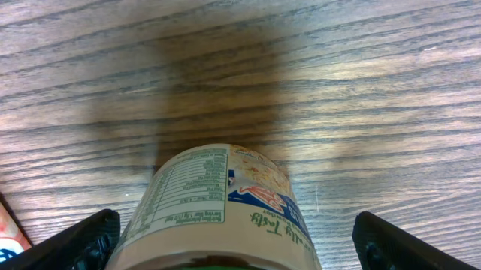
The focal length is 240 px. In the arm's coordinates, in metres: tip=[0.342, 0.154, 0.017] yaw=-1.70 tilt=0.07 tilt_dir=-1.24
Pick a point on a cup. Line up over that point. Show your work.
Cup: pixel (218, 217)
Going straight down, the gripper lands at: (235, 188)
Offset right in the picture ≈ -0.007 m
Offset up in the picture ≈ 0.022 m (measured parallel to the ground, though from here the point appears below the landing spot)
Picture right, in the arm's axes = (cos(yaw), sin(yaw)) = (cos(-1.70), sin(-1.70)) = (-0.129, -0.992)
Picture up, in the arm's axes = (-sin(yaw), cos(yaw)) = (0.992, -0.129)
Move = offset right × picture right + offset up × picture up = -0.007 × (-0.129, -0.992) + 0.022 × (0.992, -0.129) = (0.023, 0.004) m
Goal = tip + move = (0.342, 0.154) + (0.023, 0.004) = (0.365, 0.158) m
Length of the move = √(0.023² + 0.004²) = 0.023 m
Lined up to begin with (within 0.02 m)? 0.023 ≥ 0.02, so no
